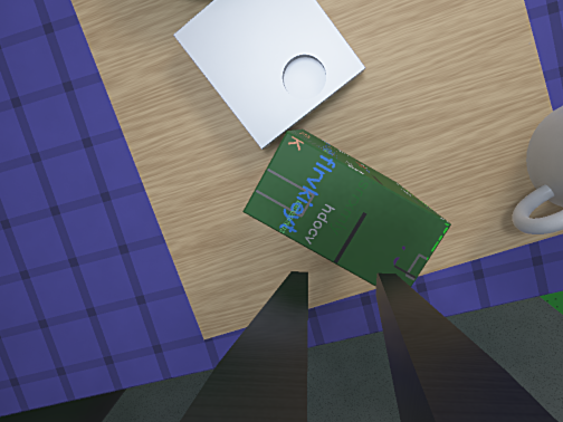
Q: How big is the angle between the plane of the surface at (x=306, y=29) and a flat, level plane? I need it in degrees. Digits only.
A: 0
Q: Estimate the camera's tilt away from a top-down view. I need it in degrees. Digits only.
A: 14
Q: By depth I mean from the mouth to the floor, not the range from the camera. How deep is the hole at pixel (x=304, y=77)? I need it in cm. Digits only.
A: 1
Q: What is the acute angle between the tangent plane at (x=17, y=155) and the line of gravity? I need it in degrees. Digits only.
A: 90
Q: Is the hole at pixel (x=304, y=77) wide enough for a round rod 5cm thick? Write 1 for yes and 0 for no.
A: 0
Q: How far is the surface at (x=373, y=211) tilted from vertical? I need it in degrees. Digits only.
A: 90
